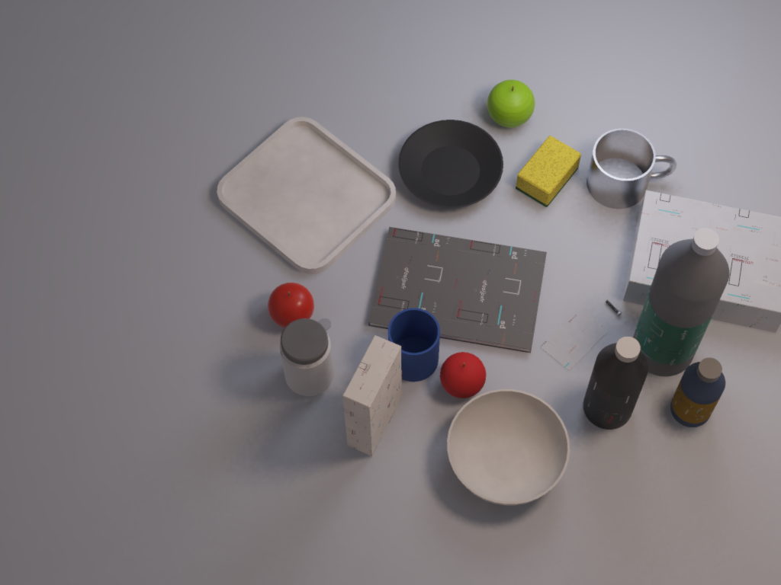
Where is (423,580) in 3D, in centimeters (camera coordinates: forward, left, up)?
(176.1, -4.3, -37.3)

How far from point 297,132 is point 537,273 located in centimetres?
43.4

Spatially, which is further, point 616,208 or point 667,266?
point 616,208

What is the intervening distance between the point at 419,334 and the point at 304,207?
274 mm

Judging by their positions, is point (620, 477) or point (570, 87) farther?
point (570, 87)

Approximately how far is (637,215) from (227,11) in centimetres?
73.8

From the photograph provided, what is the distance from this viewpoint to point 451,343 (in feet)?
6.29

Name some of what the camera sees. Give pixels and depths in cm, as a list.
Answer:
- box (373,395): 169.4 cm
- plate (451,164): 205.1 cm

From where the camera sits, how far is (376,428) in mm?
1786

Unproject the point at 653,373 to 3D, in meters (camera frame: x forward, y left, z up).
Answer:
(1.891, -0.366, -0.113)

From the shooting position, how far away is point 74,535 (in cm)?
179.2

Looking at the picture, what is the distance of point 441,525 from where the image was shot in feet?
5.89

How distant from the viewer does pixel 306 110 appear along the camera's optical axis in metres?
2.10

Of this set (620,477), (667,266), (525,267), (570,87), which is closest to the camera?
(667,266)

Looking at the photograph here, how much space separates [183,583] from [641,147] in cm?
90.4

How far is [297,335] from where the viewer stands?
70.62 inches

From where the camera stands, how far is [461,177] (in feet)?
6.69

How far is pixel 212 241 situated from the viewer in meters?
2.00
